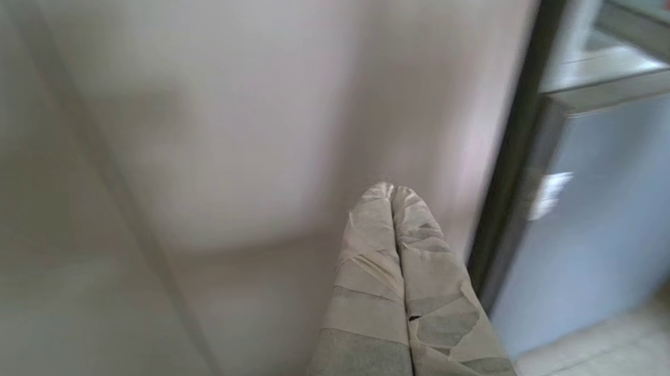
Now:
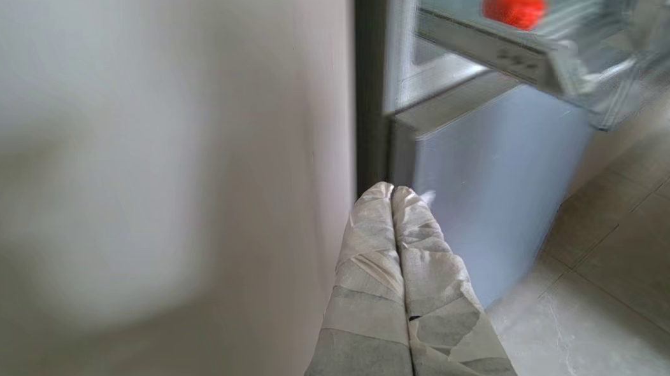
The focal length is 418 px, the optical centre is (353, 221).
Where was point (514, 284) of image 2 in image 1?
[623, 312]
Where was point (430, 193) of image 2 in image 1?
[563, 176]
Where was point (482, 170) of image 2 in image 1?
[623, 169]
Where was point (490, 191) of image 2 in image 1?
[626, 194]
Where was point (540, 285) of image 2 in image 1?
[653, 322]
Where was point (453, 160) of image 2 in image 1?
[597, 148]
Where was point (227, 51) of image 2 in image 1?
[430, 7]
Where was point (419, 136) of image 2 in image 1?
[570, 114]
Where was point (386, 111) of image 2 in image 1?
[542, 89]
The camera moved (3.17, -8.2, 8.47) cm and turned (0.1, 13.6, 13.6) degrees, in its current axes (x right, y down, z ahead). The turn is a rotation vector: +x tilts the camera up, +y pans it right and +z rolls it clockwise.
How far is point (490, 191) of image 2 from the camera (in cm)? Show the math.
Match in image 1: (626, 194)
Lens distortion: small
Corrected for the turn = (626, 194) rotated by (-0.1, -13.6, -13.6) degrees = (490, 152)
Disparity in y = 152 - 191 = -39 px
Pixels from centre = 152 - 221 = -69 px
Depth = (focal length × move down - pixels from centre × move ahead) / disparity = (418 × (-8.2) - (-69) × 8.47) / (-39) = (-3427.6 - (-584.43)) / (-39) = -2843.17 / (-39) = 72.9 cm
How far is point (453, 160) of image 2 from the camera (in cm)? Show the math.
Match in image 1: (597, 148)
Lens distortion: small
Corrected for the turn = (597, 148) rotated by (-0.1, -13.6, -13.6) degrees = (458, 116)
Disparity in y = 116 - 160 = -44 px
Pixels from centre = 116 - 221 = -105 px
Depth = (focal length × move down - pixels from centre × move ahead) / disparity = (418 × (-8.2) - (-105) × 8.47) / (-44) = (-3427.6 - (-889.35)) / (-44) = -2538.25 / (-44) = 57.7 cm
